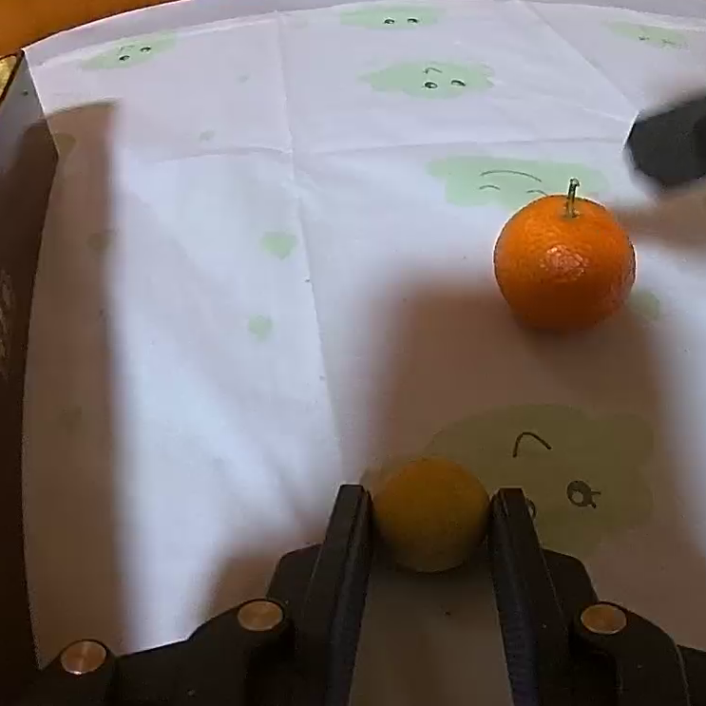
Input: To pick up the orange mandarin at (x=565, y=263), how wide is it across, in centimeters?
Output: 3.8 centimeters.
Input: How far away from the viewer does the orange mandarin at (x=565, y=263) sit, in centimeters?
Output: 14.6 centimeters.
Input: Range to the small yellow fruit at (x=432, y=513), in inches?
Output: 4.4 inches.
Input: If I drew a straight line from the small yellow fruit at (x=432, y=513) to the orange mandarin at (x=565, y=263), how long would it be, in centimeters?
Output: 7.3 centimeters.
